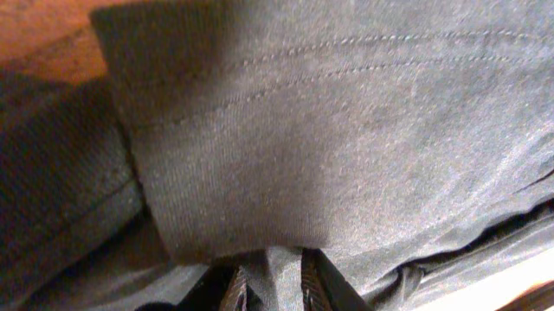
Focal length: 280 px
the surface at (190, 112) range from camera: 0.066 meters
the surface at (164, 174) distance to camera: 0.072 meters
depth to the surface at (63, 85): 0.063 meters
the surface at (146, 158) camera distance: 0.069 meters
